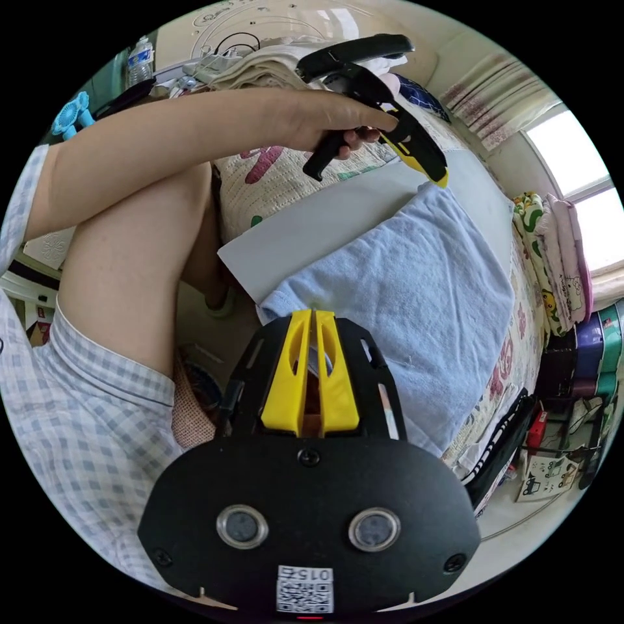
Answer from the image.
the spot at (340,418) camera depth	6.0 centimeters
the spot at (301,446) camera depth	4.7 centimeters
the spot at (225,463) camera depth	4.1 centimeters
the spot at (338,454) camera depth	4.5 centimeters
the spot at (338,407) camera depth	6.4 centimeters
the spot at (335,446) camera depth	4.7 centimeters
